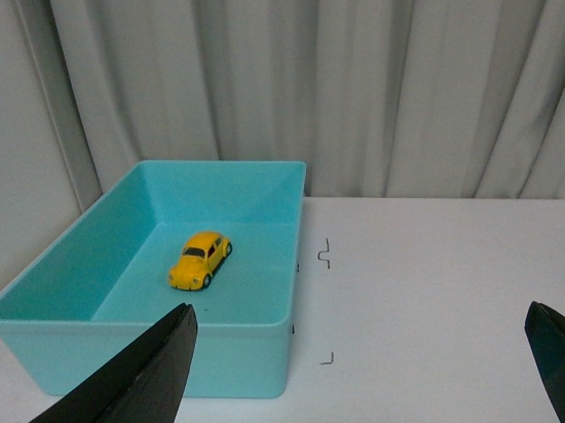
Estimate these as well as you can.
The toy @ (205, 251) is on the left or the right of the end effector? Tell me briefly. -> Left, I think.
Quick check: fingertips to the toy @ (205, 251), along the approach axis, how far (metres)? Tell me briefly. -> 0.323 m or so.
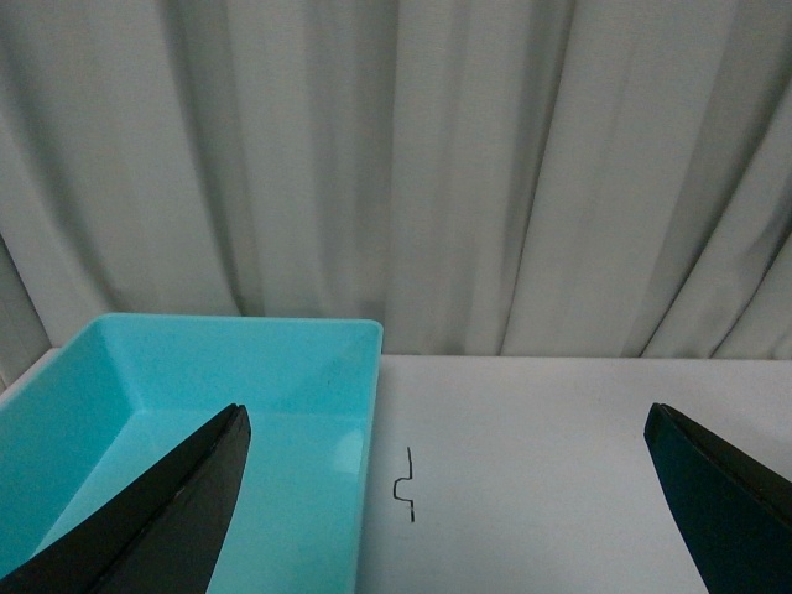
The turquoise plastic bin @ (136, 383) is on the left or the right of the end effector? Tell me briefly. -> Left, I think.
Quick check: fingertips to the turquoise plastic bin, along the approach axis, how far (metres)? Tell me briefly. -> 0.271 m or so.
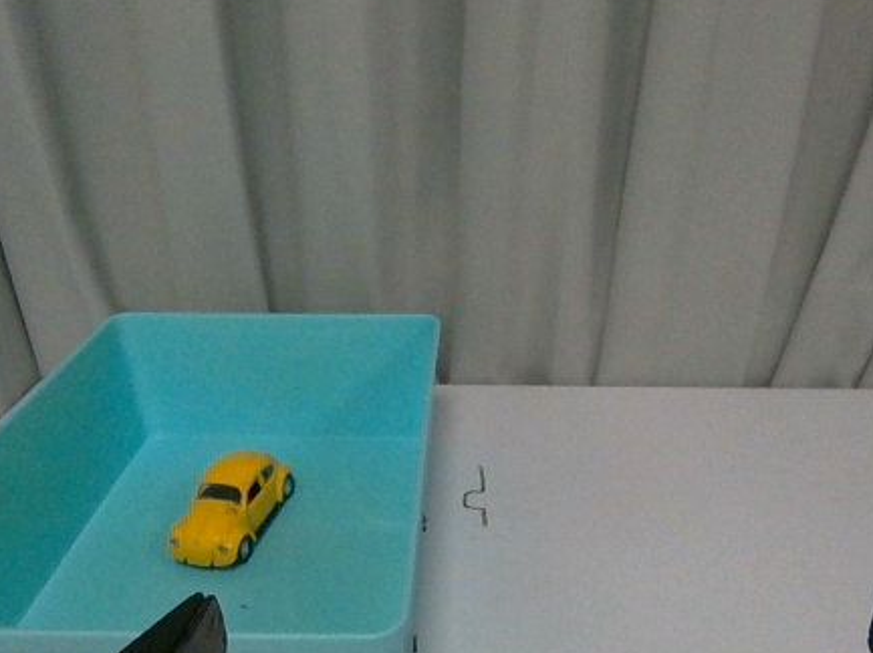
The teal bin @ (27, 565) is on the left or the right of the end effector? Tell me briefly. -> Left, I think.
Quick check: fingertips to the toy @ (246, 488), along the approach axis, how far (metres)? Tell me briefly. -> 0.327 m or so.
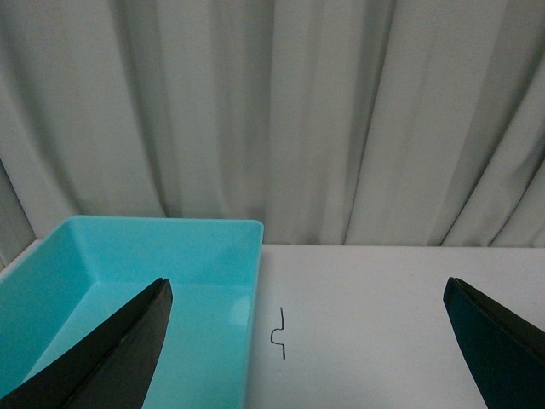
The turquoise plastic bin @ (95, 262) is on the left or the right of the end effector? Tell me briefly. -> Left, I think.
Quick check: fingertips to the turquoise plastic bin, along the approach axis, how far (metres)? Tell me briefly. -> 0.271 m or so.
